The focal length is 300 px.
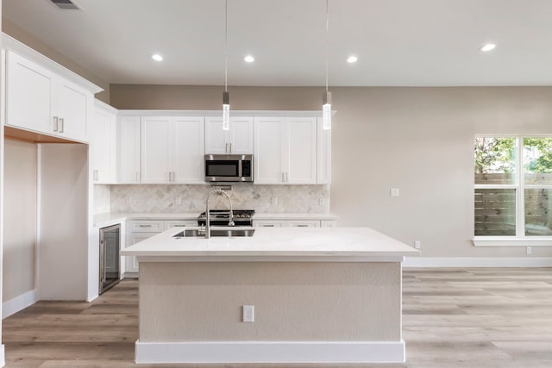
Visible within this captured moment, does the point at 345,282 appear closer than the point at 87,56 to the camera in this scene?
Yes

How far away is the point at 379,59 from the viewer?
363 cm

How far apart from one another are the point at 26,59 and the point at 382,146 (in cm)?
431

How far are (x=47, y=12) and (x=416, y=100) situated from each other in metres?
4.66

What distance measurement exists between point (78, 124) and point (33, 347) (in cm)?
203

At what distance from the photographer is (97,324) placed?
2.72m

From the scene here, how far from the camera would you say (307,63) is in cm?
372

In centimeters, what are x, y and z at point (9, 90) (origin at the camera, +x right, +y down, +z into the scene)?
(-200, -71, 224)

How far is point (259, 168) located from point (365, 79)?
2.00 m

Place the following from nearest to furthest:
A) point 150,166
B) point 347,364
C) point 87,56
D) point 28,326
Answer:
point 347,364 < point 28,326 < point 87,56 < point 150,166

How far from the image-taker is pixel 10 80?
2246 mm

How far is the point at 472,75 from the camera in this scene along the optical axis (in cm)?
413

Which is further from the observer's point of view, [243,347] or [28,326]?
[28,326]

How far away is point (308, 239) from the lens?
90.7 inches

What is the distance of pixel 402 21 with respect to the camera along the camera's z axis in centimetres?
280

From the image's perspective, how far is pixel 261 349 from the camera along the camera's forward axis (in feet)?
7.02

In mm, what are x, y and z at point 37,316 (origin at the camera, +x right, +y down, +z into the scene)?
(-2299, 1281, 2865)

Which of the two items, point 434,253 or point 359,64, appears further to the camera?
point 434,253

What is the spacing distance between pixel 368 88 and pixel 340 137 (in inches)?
34.7

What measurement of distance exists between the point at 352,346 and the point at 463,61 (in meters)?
3.57

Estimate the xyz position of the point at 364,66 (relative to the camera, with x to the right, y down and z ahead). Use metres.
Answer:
(1.14, -1.51, 3.84)

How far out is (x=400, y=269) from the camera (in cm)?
215

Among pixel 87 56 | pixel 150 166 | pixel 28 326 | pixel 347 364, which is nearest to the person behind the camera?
pixel 347 364
